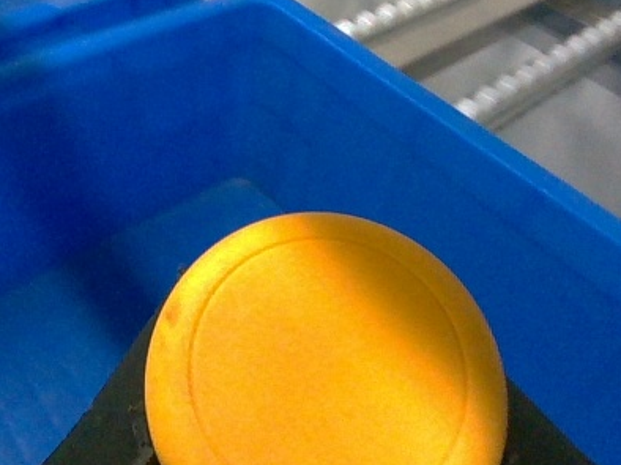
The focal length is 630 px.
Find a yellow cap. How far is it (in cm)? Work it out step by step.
Pixel: (325, 382)
Endpoints: (147, 366), (500, 366)
Span in the image = 500 − 147 = 353 px
Actual span ≈ 3.8 cm
Depth = focal length × actual span ÷ span in the image = 630 × 3.8 ÷ 353 = 6.8 cm
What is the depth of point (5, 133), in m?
0.333
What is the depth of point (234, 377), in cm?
6.6
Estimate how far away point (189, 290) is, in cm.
7.1
